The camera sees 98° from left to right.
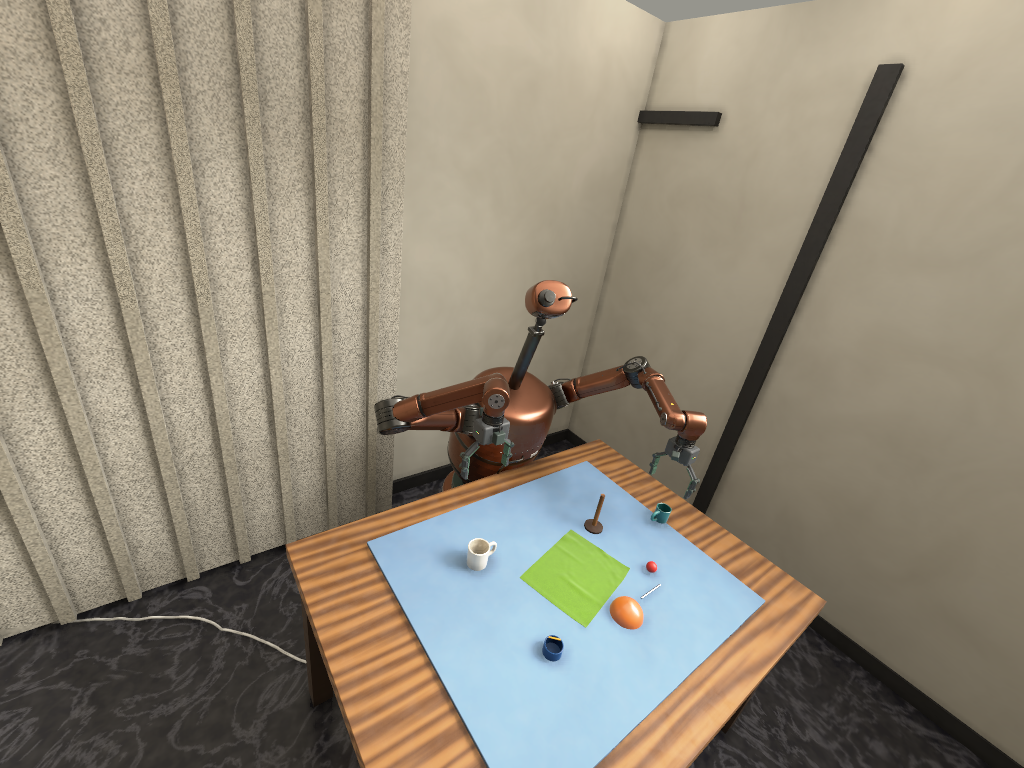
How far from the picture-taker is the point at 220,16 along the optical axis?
1275mm

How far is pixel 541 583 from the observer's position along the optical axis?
1.359 meters

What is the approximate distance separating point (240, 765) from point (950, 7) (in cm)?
357.9

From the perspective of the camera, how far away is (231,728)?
5.072 ft

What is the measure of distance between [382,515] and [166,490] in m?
0.921

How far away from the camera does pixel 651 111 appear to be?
2.512 m

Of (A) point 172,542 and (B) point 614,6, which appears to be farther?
(B) point 614,6

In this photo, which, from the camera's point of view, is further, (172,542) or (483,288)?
(483,288)

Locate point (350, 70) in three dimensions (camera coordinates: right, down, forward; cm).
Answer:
(-55.1, -106.9, 151.4)

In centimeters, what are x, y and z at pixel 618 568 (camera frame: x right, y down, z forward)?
(35.0, 60.6, 145.7)

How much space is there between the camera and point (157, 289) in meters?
1.463

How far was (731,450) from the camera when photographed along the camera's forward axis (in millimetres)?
2459

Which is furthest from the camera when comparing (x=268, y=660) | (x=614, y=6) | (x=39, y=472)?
(x=614, y=6)

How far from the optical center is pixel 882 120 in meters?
1.774

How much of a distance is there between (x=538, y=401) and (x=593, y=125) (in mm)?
1639

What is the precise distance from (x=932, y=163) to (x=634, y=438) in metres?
1.958

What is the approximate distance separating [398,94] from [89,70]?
869 mm

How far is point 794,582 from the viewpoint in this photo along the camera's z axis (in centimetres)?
153.6

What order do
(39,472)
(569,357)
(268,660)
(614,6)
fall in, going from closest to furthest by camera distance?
1. (39,472)
2. (268,660)
3. (614,6)
4. (569,357)

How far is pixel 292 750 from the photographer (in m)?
1.517

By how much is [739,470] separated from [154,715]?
2759 millimetres

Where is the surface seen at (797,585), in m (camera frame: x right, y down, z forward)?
(0.981, 0.692, 1.526)
